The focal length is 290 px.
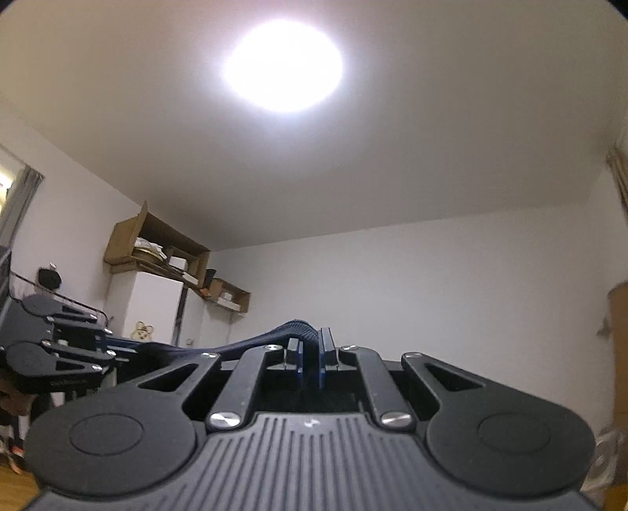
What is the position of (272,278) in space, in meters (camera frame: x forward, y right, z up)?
(2.756, -0.362, -0.137)

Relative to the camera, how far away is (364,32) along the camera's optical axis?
1012 millimetres

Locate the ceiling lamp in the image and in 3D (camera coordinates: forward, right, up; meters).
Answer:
[282, 65], at (1.220, -0.141, 1.002)

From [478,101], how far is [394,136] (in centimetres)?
56.5

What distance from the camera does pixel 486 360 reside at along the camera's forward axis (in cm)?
166.0

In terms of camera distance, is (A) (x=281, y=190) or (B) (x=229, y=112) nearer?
(B) (x=229, y=112)

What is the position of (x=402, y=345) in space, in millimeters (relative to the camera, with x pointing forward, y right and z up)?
(1994, 673, -588)

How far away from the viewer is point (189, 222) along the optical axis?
2.64 metres

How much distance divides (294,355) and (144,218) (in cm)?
211.6

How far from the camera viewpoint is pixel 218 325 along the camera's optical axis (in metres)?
2.70

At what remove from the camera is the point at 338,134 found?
5.332ft

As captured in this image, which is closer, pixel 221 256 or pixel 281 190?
pixel 281 190

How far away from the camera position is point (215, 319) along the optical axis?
2665mm

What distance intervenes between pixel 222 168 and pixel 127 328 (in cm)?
135.7

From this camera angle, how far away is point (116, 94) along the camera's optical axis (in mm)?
1284

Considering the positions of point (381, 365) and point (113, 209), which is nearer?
point (381, 365)

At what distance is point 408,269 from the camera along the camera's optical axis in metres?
2.19

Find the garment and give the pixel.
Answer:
(244,345)

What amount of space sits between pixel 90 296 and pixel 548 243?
361.4 cm

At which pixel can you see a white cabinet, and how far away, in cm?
[152,306], 191.0 cm
